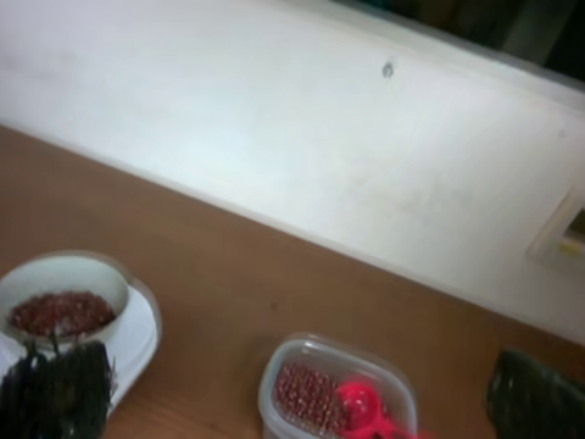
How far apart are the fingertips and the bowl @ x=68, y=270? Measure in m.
~0.427 metres

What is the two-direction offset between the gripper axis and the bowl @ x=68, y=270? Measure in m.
0.262 metres to the left, 0.160 metres down

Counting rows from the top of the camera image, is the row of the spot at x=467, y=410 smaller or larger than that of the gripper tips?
larger

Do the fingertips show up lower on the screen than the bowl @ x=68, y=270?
yes

